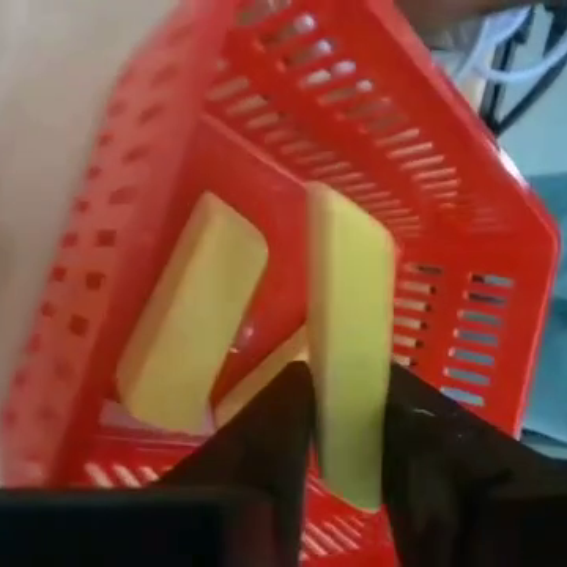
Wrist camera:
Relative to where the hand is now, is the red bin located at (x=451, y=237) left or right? right
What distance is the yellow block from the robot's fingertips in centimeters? approximately 2.8 cm
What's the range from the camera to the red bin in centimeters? approximately 19.3 cm
